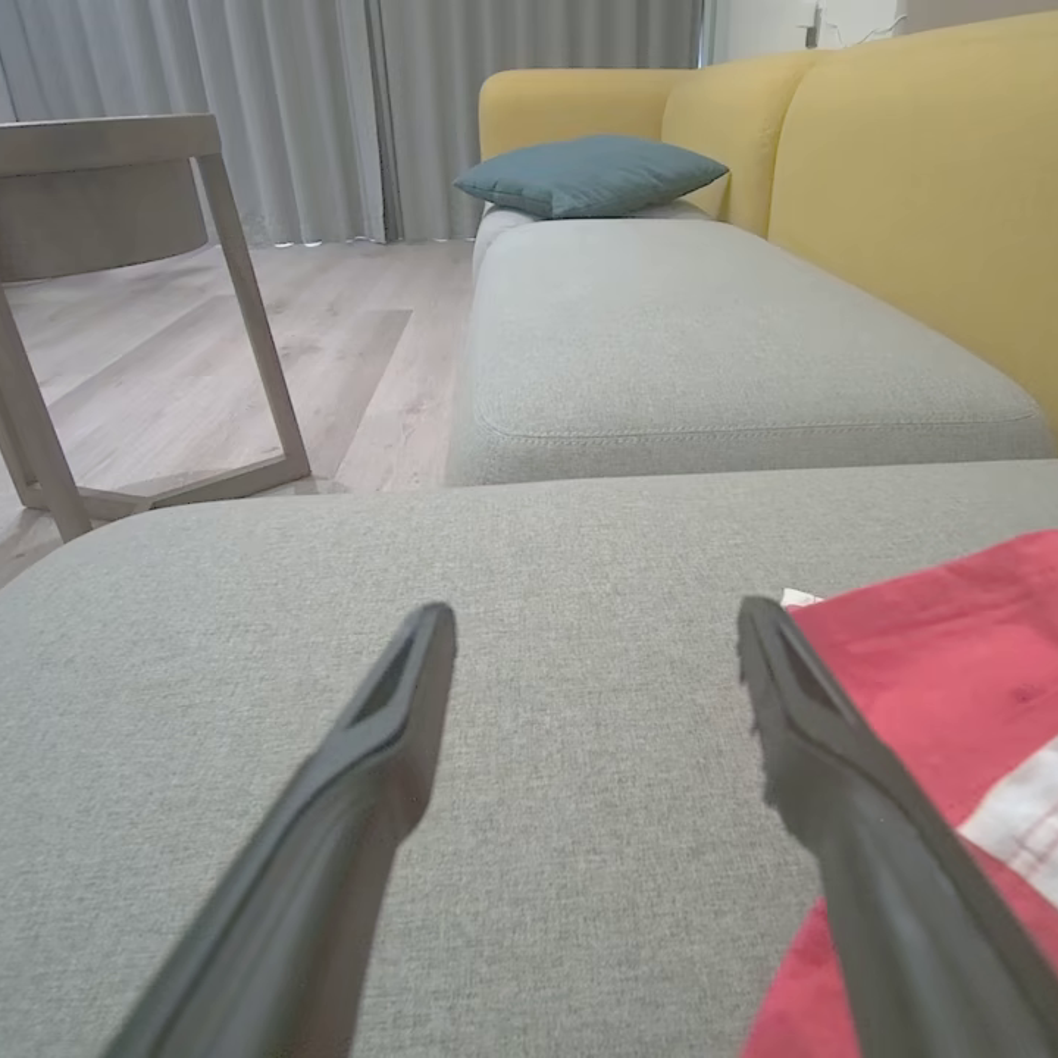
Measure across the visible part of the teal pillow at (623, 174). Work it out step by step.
Actual size ≈ 65.1 cm
Edge pixels: (456, 183), (726, 170)
Apparent size = √((726 - 456)² + (183 - 170)²) = 270 px
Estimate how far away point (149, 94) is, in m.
3.063
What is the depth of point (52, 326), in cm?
217.7
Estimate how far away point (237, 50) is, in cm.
301.8
